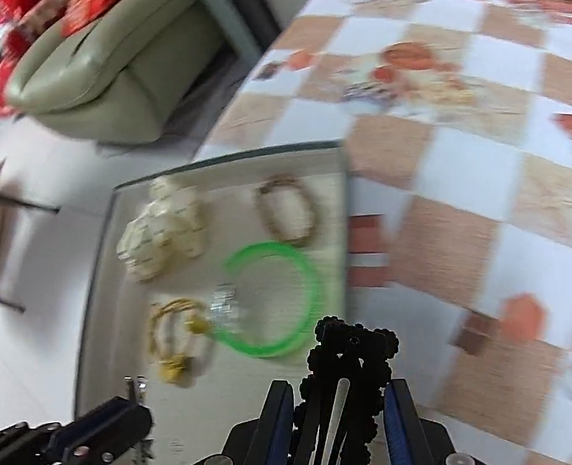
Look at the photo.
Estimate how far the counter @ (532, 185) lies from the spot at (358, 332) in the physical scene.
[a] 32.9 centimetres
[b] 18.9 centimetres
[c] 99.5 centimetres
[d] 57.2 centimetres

[b]

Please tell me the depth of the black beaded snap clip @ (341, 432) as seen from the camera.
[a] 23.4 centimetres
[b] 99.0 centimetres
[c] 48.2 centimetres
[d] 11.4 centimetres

[d]

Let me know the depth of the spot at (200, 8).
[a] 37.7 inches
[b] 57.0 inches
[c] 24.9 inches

[a]

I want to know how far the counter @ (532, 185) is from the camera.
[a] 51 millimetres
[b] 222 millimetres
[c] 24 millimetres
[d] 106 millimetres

[b]

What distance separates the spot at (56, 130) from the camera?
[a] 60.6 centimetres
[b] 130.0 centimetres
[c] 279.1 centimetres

[b]

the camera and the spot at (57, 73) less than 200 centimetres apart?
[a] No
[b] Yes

[b]

